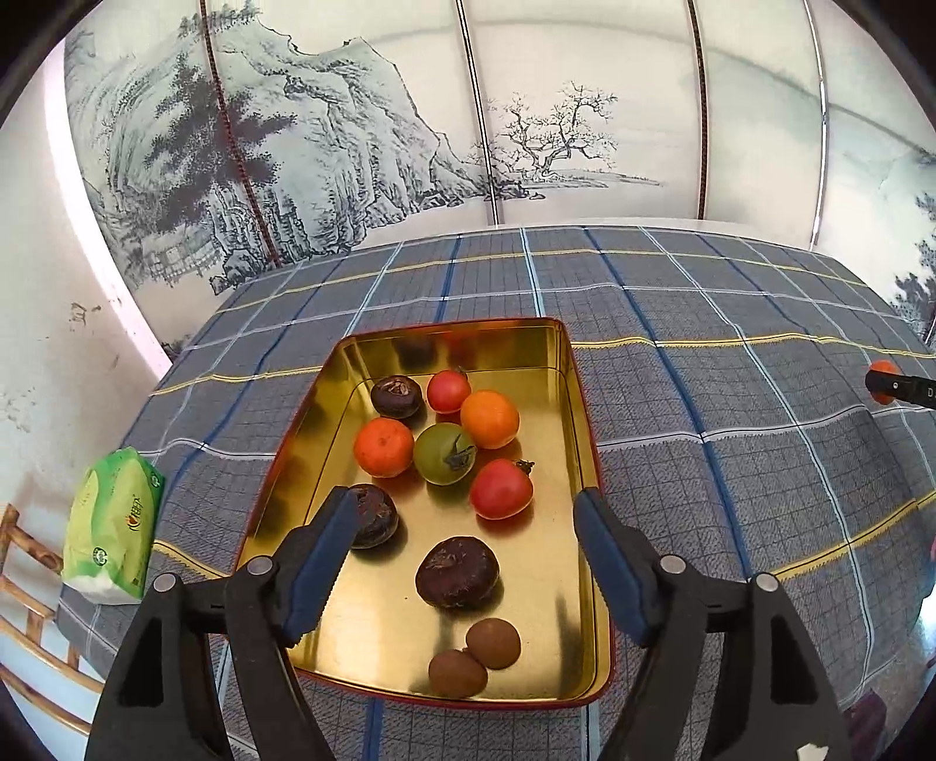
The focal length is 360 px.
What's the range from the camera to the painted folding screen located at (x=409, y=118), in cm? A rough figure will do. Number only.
53
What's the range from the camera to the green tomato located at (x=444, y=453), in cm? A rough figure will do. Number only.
20
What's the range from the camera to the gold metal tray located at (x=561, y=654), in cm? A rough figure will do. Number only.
14
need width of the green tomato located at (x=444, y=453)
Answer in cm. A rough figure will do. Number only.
4
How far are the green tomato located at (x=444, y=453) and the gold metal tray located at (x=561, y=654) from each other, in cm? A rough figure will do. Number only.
13
